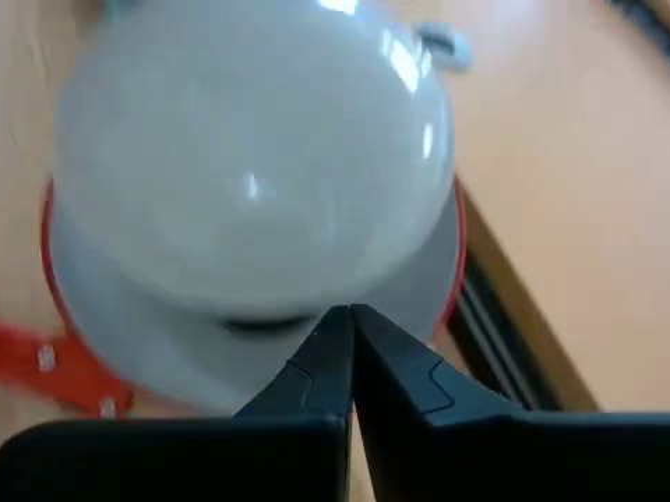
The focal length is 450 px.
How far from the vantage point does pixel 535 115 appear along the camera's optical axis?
0.523m

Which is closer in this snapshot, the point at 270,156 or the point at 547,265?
the point at 270,156

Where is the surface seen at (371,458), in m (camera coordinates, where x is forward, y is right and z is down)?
(0.084, 0.007, 0.038)

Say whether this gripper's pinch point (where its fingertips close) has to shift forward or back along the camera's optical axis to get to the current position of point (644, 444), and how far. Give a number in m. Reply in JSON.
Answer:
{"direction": "back", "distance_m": 0.074}

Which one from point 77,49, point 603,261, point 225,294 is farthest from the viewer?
point 603,261

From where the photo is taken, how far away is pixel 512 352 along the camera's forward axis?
1.035 feet

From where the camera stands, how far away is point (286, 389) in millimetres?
65

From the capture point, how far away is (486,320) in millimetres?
306

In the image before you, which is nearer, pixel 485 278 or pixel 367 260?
pixel 367 260

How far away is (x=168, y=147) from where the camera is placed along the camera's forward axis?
10.8 centimetres

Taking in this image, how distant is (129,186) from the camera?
106 mm

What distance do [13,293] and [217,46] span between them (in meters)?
0.168

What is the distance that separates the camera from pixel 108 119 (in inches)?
4.26

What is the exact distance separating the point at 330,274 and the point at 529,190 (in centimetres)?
37.5

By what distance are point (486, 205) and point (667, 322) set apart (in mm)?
201

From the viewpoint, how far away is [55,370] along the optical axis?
0.192 metres

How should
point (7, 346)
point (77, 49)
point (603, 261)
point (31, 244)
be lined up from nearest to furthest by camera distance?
1. point (7, 346)
2. point (31, 244)
3. point (77, 49)
4. point (603, 261)

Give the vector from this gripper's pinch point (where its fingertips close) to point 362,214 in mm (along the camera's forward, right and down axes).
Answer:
(3, 0, -28)

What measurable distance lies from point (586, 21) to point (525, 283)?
708 millimetres

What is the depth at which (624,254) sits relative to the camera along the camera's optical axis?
1.447 feet

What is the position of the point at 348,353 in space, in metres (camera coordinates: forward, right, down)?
(0.078, 0.002, 0.018)

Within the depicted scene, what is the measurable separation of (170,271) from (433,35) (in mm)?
509

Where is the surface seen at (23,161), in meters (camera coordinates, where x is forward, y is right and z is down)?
(0.240, -0.171, -0.049)

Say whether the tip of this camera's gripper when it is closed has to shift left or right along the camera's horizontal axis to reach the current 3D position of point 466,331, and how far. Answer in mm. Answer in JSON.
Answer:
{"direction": "right", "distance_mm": 78}

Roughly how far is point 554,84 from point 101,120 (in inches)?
24.68

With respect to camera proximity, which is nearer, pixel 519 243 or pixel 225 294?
pixel 225 294

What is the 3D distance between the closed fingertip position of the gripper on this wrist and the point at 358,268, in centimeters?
1.5
